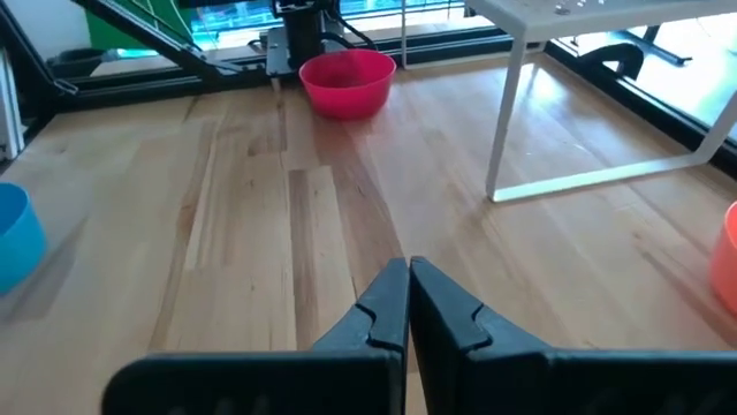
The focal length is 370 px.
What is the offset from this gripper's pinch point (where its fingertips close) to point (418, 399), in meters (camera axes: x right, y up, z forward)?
(0.014, -0.092, 0.115)

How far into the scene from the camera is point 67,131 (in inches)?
19.08

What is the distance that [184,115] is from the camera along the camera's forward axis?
1.641ft

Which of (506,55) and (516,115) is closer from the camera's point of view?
(516,115)

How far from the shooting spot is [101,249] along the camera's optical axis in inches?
12.92

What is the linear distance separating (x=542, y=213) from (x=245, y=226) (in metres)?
0.260

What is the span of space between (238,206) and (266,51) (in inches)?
14.13

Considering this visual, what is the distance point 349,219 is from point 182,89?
0.365 metres

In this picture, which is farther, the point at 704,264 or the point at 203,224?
the point at 203,224

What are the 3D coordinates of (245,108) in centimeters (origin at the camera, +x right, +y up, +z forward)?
(-17.3, 13.5, 50.5)

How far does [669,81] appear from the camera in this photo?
1.524ft

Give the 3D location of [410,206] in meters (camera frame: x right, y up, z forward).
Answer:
(0.031, 0.004, 0.347)

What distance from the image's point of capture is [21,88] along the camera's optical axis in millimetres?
495

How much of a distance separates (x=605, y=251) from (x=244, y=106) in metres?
0.448

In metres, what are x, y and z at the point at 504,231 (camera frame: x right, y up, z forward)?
(0.107, -0.016, 0.318)

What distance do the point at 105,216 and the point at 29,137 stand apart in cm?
22.9

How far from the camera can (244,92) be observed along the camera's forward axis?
0.541 m

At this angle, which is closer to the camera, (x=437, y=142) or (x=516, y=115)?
(x=437, y=142)

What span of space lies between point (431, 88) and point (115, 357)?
448 millimetres

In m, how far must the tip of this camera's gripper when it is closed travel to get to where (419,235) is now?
0.213

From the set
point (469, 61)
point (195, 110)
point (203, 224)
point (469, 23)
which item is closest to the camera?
point (203, 224)

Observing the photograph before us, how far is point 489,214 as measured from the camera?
33.3 cm

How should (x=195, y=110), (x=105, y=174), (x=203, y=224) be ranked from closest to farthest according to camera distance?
(x=203, y=224)
(x=105, y=174)
(x=195, y=110)

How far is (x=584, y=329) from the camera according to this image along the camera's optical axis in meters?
0.250

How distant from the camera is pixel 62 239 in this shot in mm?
340

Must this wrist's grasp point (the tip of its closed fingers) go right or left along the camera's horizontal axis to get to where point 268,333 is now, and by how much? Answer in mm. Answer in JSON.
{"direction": "left", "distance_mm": 84}

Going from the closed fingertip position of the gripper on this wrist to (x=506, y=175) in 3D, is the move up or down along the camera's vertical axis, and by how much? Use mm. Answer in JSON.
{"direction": "up", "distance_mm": 53}
